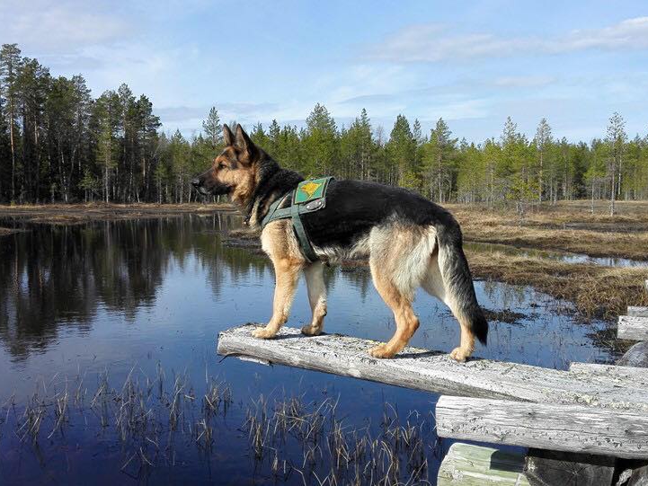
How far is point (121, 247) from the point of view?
34528 mm

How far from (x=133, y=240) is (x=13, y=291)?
1877 centimetres

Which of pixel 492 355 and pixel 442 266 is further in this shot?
pixel 492 355

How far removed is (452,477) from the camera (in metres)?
4.40

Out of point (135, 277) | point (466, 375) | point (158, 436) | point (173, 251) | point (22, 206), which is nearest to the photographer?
point (466, 375)

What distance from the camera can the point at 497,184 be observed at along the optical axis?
254 ft

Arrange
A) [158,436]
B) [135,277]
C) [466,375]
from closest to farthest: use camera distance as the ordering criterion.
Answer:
1. [466,375]
2. [158,436]
3. [135,277]

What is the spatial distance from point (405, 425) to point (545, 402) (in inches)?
215

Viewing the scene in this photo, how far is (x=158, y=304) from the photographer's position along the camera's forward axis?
18.6 meters

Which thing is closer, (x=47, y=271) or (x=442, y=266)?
(x=442, y=266)

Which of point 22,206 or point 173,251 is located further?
point 22,206

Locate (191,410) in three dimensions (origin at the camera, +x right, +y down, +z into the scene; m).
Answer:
(-2.36, 3.00, 9.86)

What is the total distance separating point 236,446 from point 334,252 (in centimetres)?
449

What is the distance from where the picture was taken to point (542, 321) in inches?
602

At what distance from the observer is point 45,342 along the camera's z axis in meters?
14.0

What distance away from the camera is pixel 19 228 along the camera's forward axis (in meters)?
44.5

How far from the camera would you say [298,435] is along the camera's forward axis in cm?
877

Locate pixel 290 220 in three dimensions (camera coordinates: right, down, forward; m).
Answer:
(-0.36, -0.25, 6.02)

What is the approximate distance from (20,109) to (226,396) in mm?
79099

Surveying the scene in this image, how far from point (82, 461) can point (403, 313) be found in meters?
5.90

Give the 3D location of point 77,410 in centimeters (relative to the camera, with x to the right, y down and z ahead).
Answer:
(-437, 299, 991)

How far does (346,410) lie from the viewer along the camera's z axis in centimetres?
966

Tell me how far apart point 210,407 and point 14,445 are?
9.85 feet
